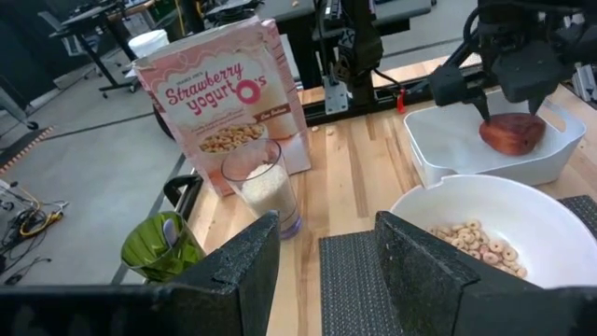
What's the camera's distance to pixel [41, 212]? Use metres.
2.402 metres.

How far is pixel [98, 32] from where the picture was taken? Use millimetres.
4369 millimetres.

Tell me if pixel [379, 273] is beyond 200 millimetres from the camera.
Yes.

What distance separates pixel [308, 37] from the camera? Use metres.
0.947 metres.

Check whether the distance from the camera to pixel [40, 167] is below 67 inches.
No.

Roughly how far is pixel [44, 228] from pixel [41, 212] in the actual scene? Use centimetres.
22.3 centimetres.

